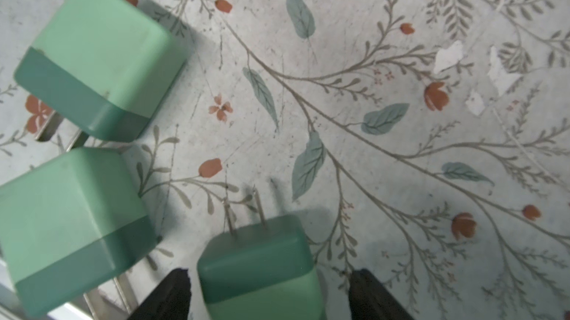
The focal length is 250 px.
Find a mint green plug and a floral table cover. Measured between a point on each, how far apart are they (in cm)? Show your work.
Mint green plug: at (263, 291), depth ≈ 8.5 cm
Floral table cover: at (427, 153), depth ≈ 11.6 cm
Gap in the image plane ≈ 8.6 cm
Depth gap = 11.6 - 8.5 = 3.1 cm
Total distance = sqrt(gap in the image plane^2 + depth gap^2) = sqrt(8.6^2 + 3.1^2) = 9.1 cm
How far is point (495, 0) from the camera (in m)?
0.119
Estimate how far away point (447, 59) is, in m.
0.118
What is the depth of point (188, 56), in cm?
11.7
